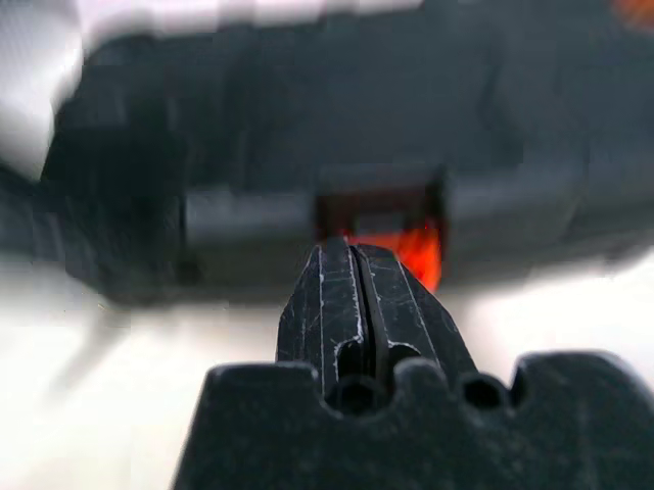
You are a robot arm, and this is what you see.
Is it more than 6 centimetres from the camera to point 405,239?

Yes

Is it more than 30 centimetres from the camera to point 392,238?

No

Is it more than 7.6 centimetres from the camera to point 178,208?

Yes

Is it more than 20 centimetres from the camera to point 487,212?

No

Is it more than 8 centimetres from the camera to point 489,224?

Yes

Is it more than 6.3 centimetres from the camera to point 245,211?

Yes

